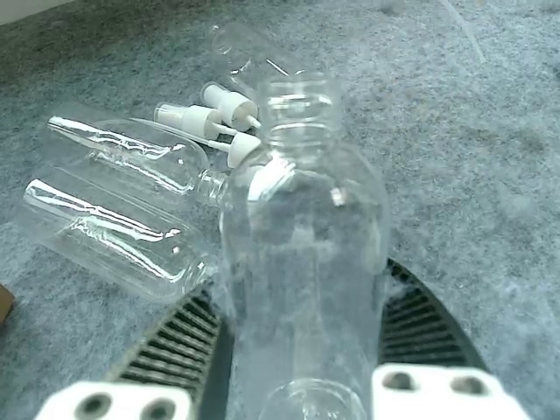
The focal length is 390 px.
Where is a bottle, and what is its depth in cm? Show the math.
Position in the image: (144, 251)
Edge pixels: (97, 273), (135, 204)
Size in the image = √((135 − 97)² + (273 − 204)²) = 79 px
True size ≈ 4.6 cm
Depth = focal length × true size ÷ size in the image = 390 × 4.6 ÷ 79 = 22.7 cm
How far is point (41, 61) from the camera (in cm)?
32.7
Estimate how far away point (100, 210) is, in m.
0.235
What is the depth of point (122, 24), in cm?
35.9
